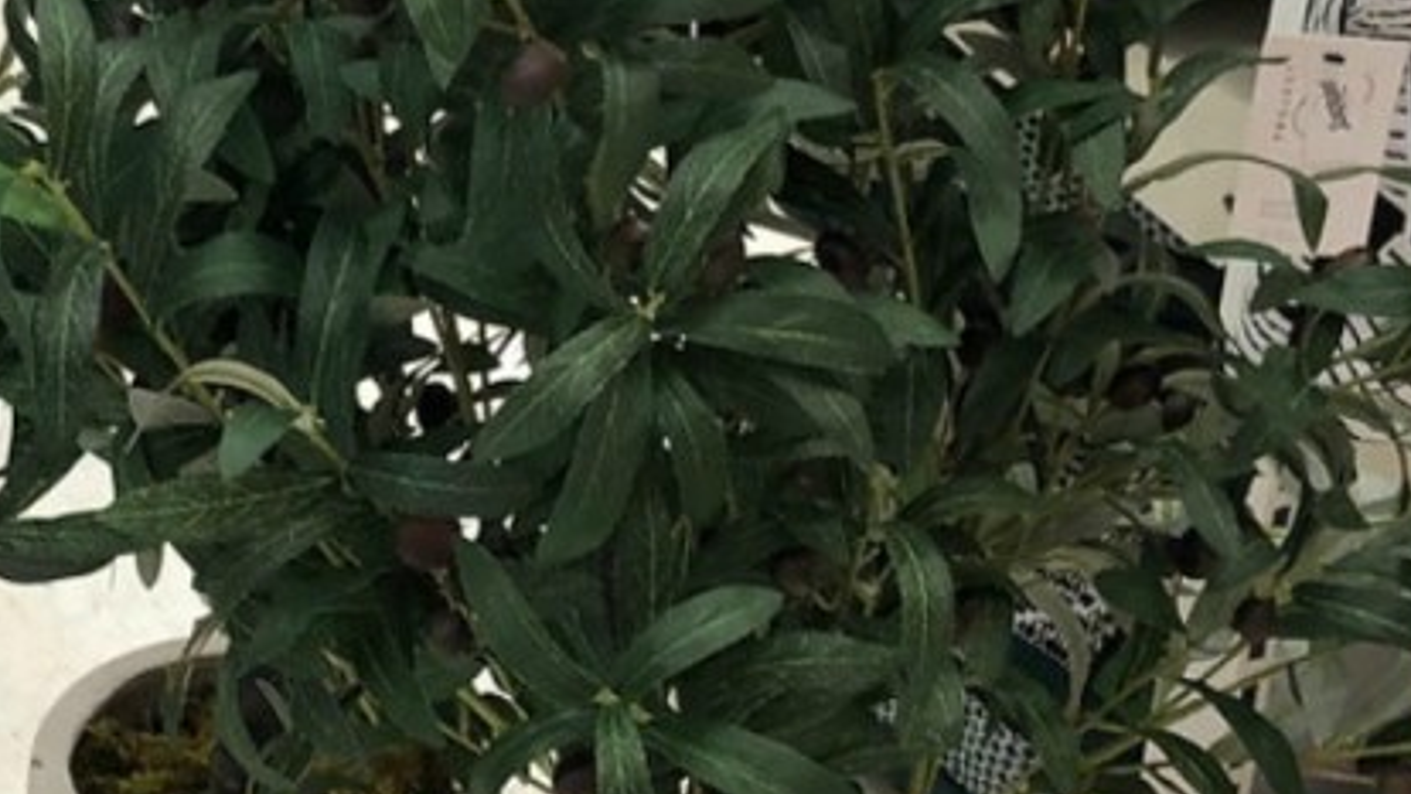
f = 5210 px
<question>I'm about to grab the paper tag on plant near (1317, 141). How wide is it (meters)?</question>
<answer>About 0.057 meters.</answer>
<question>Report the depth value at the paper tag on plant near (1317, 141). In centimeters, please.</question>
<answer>About 203.9 centimeters.</answer>
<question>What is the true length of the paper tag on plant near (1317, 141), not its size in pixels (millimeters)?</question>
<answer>About 88 millimeters.</answer>
